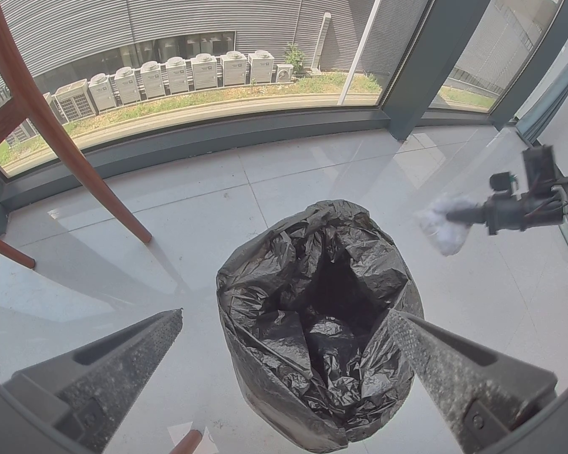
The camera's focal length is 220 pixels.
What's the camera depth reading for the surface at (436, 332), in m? 0.076 m
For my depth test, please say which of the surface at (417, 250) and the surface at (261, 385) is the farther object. The surface at (417, 250)
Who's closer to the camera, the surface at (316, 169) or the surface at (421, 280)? The surface at (421, 280)
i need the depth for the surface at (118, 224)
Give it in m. 0.455 m
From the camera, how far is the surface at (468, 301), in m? 0.521 m
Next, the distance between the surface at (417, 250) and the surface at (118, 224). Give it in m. 0.799 m
